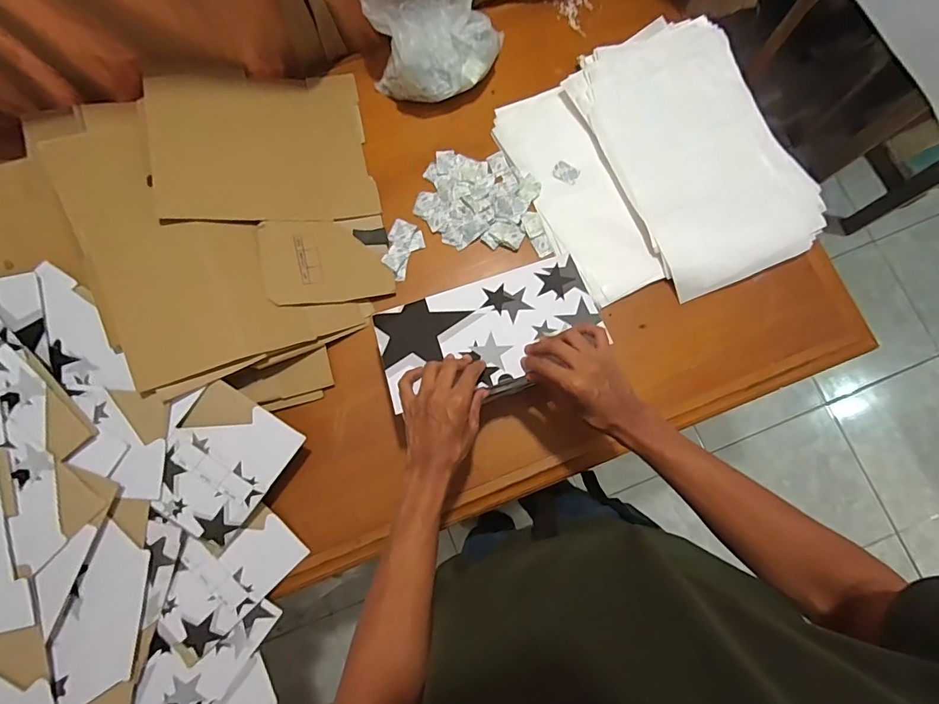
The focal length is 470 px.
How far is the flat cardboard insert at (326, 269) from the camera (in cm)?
71.2
